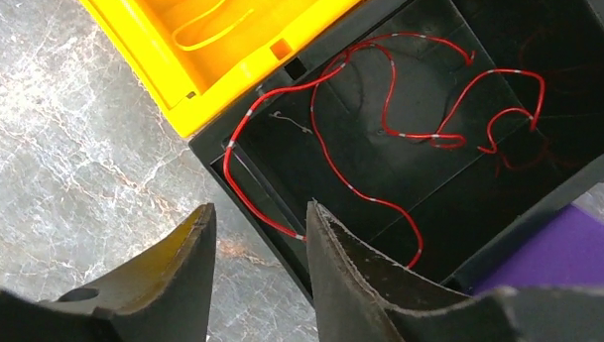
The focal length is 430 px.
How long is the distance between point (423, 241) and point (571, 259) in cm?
6.2

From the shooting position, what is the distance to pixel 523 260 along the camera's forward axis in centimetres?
19.2

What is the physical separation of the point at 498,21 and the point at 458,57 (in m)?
0.03

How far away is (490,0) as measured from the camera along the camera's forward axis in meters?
0.23

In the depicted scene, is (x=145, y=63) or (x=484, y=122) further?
(x=484, y=122)

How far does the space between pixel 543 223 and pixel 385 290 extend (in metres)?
0.15

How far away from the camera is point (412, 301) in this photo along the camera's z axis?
0.07 m

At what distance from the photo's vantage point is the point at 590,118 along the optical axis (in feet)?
0.72

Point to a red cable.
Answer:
(422,136)

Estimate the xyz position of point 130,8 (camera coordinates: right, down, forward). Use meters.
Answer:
(-0.078, -0.074, 0.187)

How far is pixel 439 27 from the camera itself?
0.834 feet

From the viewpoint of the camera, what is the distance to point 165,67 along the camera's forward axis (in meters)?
0.20

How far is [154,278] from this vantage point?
8.1 centimetres

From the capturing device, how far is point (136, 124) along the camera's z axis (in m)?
0.24

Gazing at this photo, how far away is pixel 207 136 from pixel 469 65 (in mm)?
161

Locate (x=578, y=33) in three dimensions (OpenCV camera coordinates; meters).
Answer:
(0.122, -0.061, 0.198)

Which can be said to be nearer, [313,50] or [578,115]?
[313,50]

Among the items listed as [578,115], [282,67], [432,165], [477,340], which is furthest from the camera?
[432,165]
